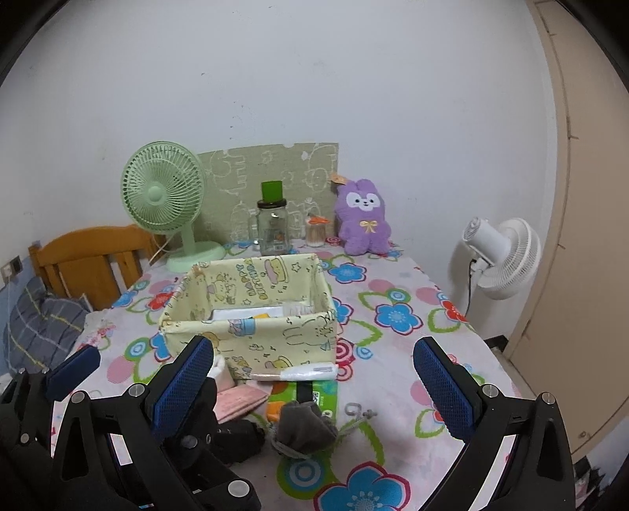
To reach the yellow patterned box located at (291,282), the white fan would have to move horizontally in the image, toward the left.
toward the white fan, the camera-relative depth direction for the yellow patterned box located at (291,282): farther
Carrying the purple plush bunny to the white fan means a horizontal move to the right in the frame.
